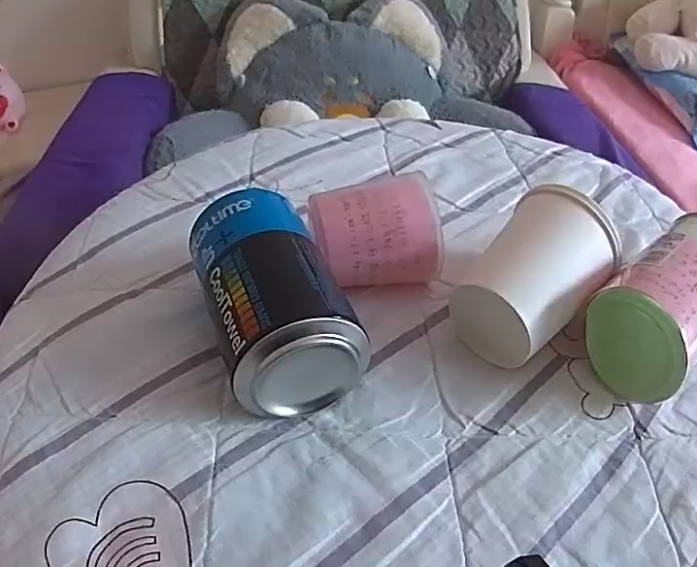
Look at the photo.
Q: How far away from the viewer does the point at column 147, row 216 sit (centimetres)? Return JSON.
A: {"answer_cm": 40.6}
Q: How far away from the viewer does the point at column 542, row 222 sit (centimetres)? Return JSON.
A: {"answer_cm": 32.0}
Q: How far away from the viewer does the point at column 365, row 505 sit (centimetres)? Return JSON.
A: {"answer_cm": 24.7}
